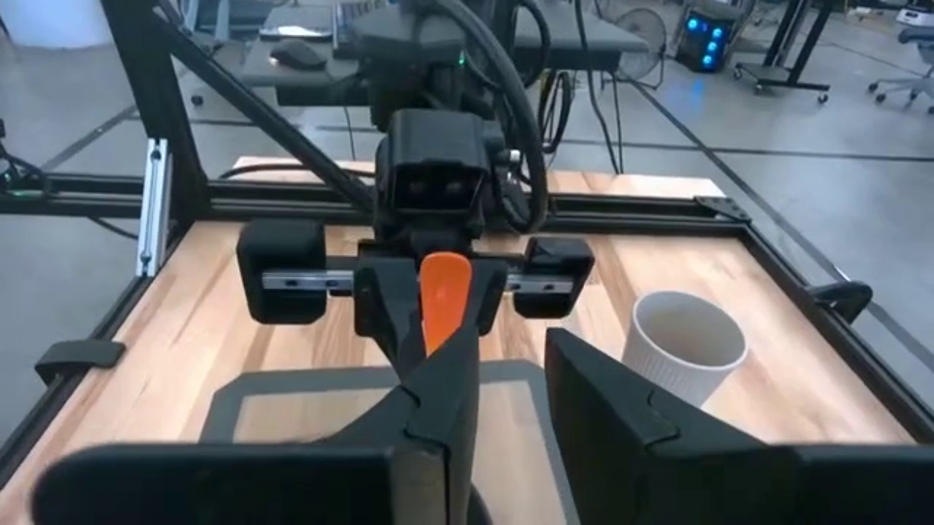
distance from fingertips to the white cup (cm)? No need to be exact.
About 31 centimetres
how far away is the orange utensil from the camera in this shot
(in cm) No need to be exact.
About 22 centimetres
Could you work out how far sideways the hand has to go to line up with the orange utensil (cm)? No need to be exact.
Left by 2 centimetres
